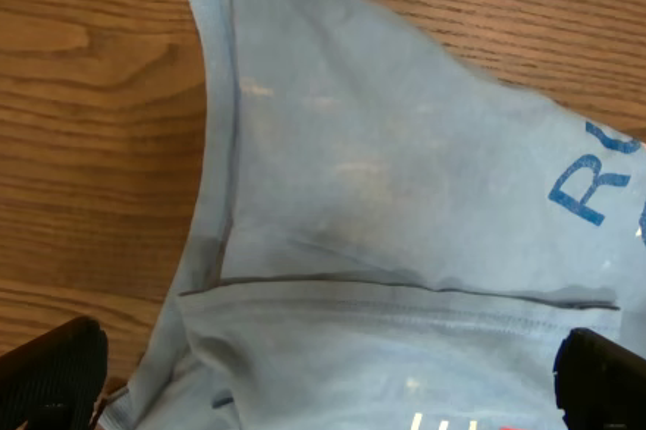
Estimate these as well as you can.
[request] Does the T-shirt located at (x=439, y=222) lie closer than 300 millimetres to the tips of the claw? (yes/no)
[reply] Yes.
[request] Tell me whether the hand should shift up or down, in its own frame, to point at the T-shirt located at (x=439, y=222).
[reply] Down.
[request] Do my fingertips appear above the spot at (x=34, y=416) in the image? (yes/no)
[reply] Yes.
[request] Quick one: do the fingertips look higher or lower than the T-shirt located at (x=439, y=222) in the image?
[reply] Lower.
